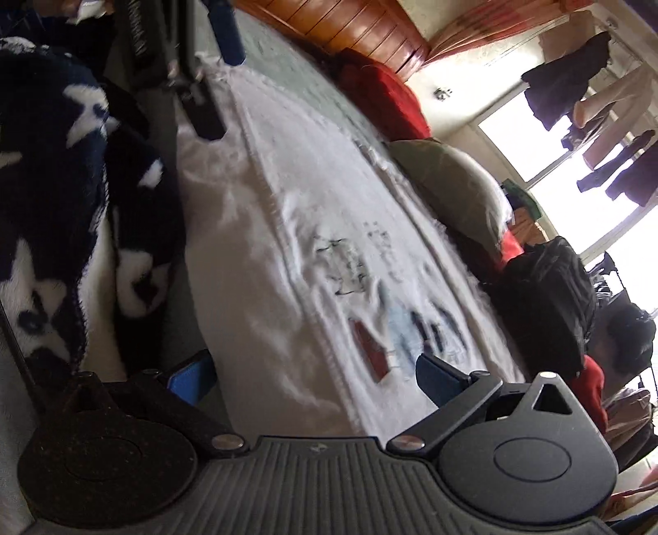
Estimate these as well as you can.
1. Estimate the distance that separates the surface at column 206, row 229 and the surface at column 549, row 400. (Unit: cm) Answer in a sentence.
From the surface at column 206, row 229 to the surface at column 549, row 400 it is 16.8 cm.
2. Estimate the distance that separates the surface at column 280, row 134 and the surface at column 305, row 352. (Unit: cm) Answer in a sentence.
From the surface at column 280, row 134 to the surface at column 305, row 352 it is 19.9 cm.
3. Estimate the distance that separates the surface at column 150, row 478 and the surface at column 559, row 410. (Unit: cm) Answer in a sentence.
From the surface at column 150, row 478 to the surface at column 559, row 410 it is 10.2 cm.
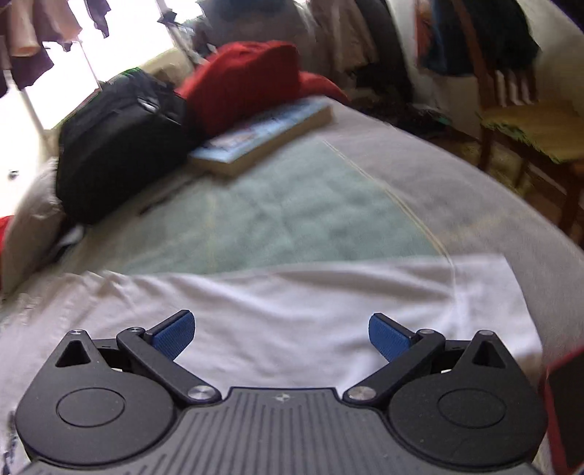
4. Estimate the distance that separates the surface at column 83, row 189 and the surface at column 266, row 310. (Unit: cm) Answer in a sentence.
From the surface at column 83, row 189 to the surface at column 266, row 310 it is 48.6 cm.
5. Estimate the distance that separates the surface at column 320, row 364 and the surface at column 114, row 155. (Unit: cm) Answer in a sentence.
From the surface at column 320, row 364 to the surface at column 114, row 155 it is 50.3 cm.
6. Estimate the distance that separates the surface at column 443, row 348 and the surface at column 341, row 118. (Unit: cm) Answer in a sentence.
From the surface at column 443, row 348 to the surface at column 341, row 118 it is 50.8 cm.
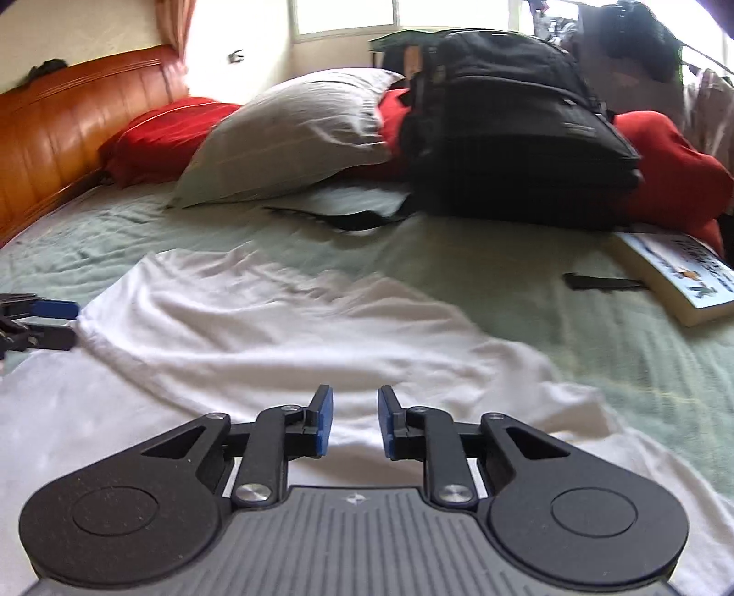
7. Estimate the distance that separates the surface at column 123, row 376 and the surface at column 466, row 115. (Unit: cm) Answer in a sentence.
From the surface at column 123, row 376 to the surface at column 466, row 115 it is 44.9 cm.
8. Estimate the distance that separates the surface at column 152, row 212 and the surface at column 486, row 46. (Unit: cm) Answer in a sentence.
From the surface at column 152, row 212 to the surface at column 486, row 46 it is 69.4 cm.
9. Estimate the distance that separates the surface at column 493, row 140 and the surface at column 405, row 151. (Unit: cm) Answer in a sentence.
From the surface at column 493, row 140 to the surface at column 405, row 151 it is 14.0 cm.
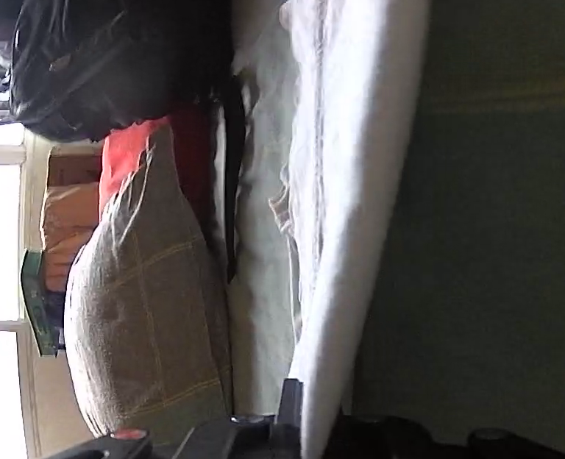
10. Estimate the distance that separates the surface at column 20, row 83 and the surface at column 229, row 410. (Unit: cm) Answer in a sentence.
From the surface at column 20, row 83 to the surface at column 229, row 410 it is 50.3 cm.
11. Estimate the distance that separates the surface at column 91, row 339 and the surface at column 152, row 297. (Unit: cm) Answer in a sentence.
From the surface at column 91, row 339 to the surface at column 152, row 297 it is 14.5 cm.
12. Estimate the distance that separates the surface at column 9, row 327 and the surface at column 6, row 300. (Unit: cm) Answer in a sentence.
From the surface at column 9, row 327 to the surface at column 6, row 300 it is 13.0 cm.
